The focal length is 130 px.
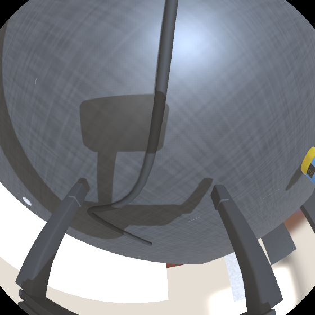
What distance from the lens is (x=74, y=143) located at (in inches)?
3.24

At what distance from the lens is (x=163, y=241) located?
18.5 cm

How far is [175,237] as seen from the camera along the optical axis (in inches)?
6.92

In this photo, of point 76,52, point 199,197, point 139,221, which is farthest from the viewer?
point 139,221

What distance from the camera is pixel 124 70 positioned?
59 millimetres

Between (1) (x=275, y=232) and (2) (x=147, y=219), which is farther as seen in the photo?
(1) (x=275, y=232)

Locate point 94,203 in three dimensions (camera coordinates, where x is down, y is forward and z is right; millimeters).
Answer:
(52, 122, -70)

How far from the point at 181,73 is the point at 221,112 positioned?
36 mm

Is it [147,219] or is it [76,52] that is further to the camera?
[147,219]

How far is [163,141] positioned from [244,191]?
0.116m

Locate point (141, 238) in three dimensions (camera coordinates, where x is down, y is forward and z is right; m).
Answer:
(0.130, 0.174, -0.025)

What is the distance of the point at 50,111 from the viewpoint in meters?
0.066

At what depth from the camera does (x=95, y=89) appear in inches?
2.49

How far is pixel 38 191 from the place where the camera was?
0.384 feet

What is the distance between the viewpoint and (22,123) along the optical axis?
67 mm

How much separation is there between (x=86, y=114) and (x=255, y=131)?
12.7 cm

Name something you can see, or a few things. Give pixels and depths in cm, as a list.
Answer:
- coin [27, 201]: 13.3 cm

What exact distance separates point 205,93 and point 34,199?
261 millimetres
